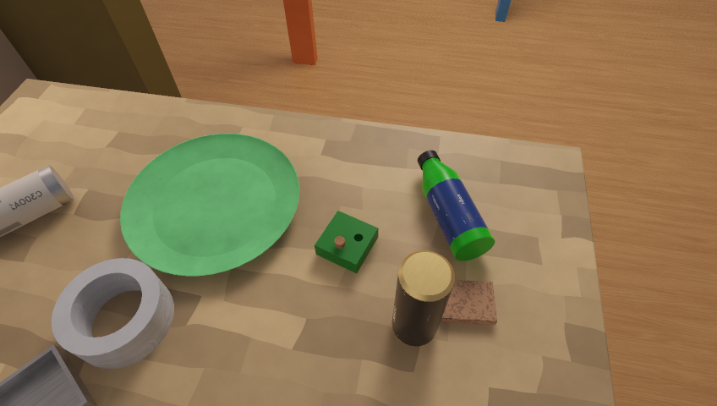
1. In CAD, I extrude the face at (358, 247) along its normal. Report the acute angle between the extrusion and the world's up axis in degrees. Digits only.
0
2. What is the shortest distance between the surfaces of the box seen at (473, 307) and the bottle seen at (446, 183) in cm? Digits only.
2.7
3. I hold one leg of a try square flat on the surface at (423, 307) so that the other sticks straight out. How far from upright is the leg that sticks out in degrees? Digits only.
90
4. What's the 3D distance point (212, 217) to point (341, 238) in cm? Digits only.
18.8
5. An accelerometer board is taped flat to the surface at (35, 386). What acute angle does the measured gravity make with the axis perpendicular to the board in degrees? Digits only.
0
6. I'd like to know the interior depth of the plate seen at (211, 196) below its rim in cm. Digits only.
1.6
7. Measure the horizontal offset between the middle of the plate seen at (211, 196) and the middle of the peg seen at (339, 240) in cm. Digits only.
19.5
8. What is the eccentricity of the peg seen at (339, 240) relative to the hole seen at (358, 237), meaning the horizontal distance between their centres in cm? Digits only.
2.5
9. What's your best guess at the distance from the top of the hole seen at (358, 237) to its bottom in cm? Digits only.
0.9
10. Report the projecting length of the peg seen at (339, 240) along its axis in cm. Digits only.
1.0
